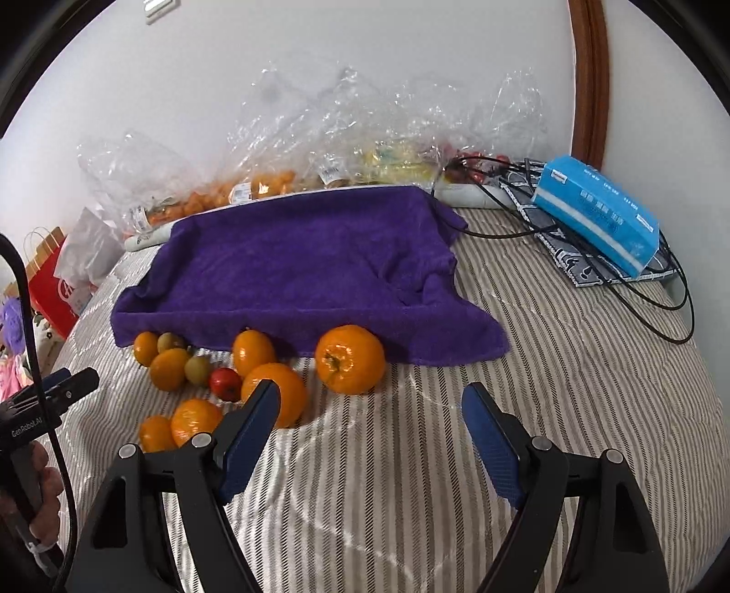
Where along the depth axis is the surface at (577, 126), counting from the camera? Reply in plain English.
Answer: That's 358 millimeters.
From where the camera stands, is the surface at (477, 500) or the surface at (237, 288) closer? Reply in plain English.
Answer: The surface at (477, 500) is closest.
Depth of the surface at (423, 417) from the viewer? Reply in plain English.
Answer: 164 millimeters, roughly.
Give me the range from the camera to the surface at (320, 415). Reply in plain English.
Answer: That's 172 millimeters.
I want to know how far the surface at (370, 220) is from the camera. Reply in plain English.
Answer: Estimated at 318 millimeters.
Depth to the surface at (431, 404), please. Reply in plain English.
Answer: Somewhere near 169 millimeters.
If you stretched a string from the surface at (423, 417) straight to the surface at (577, 126), how long would it be? Reply in plain English.
Answer: I get 617 millimeters.
